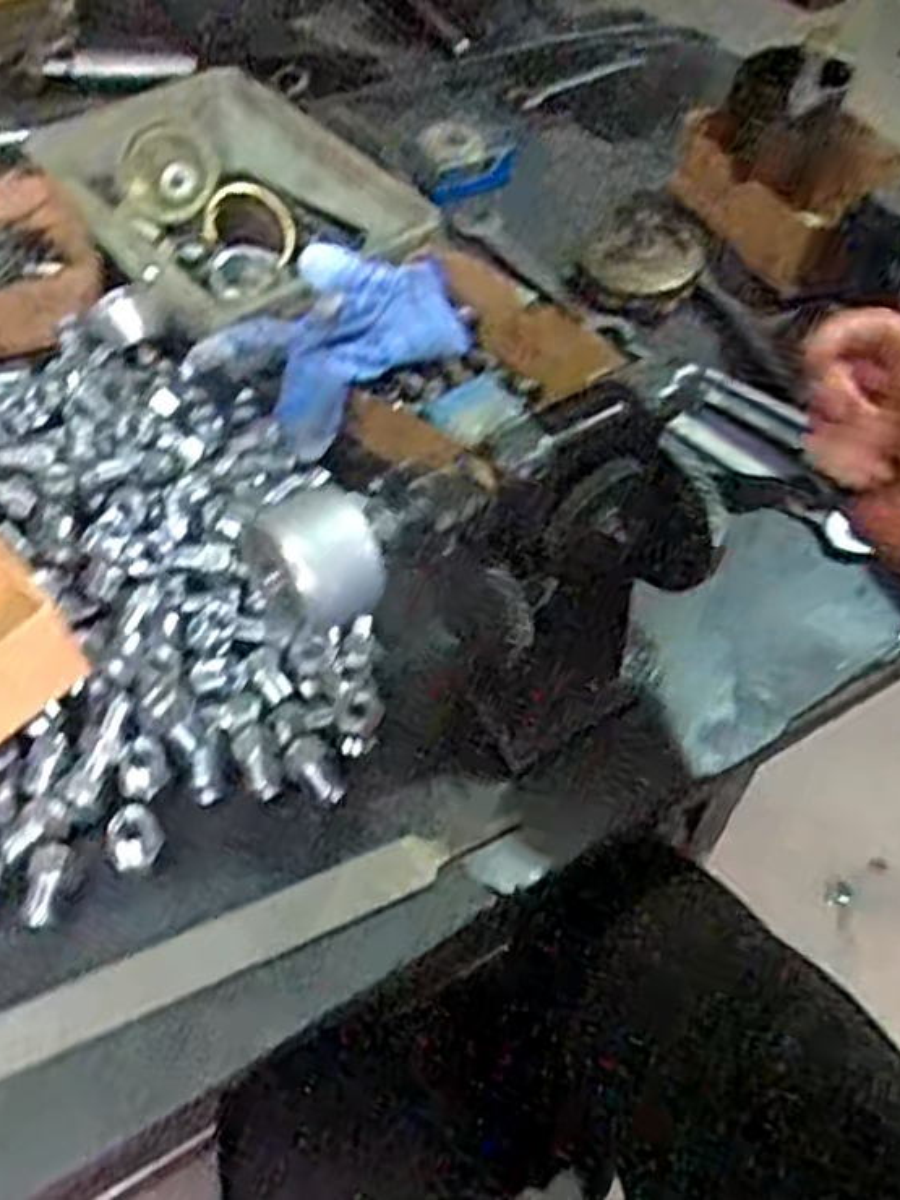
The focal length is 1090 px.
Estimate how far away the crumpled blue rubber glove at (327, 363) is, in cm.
63.1
